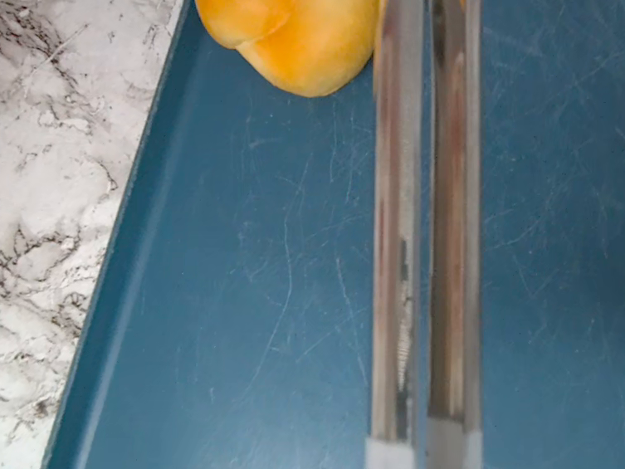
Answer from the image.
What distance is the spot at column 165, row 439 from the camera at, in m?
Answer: 0.234 m
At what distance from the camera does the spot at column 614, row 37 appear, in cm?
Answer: 19.4 cm
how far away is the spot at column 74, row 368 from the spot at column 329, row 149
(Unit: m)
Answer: 0.128 m
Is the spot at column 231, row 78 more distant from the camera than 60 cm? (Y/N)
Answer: N
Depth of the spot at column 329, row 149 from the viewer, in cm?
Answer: 22.5 cm
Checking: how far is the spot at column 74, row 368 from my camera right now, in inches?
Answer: 9.4 in
